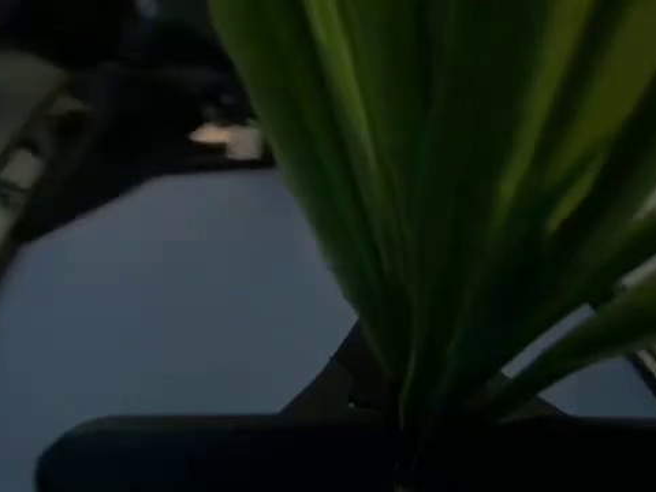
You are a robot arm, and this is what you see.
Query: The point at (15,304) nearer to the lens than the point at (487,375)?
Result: No.
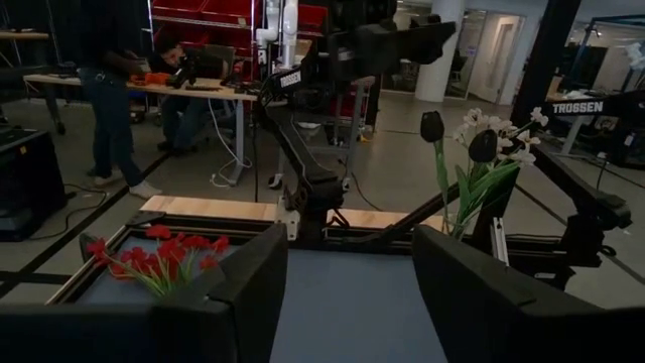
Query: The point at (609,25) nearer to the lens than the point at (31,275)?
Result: No.
